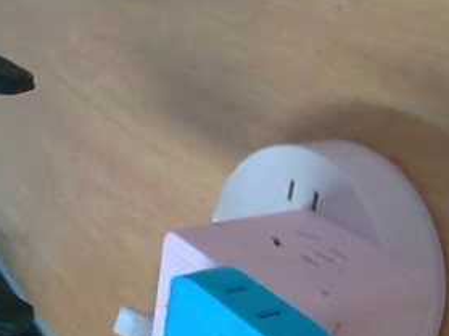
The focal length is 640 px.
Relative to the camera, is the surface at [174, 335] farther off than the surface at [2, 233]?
no

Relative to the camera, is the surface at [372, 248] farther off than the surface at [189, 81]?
no

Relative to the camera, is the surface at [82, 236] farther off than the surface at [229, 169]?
yes

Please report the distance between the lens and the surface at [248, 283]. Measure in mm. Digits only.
161

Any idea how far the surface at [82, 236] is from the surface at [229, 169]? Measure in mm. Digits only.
186

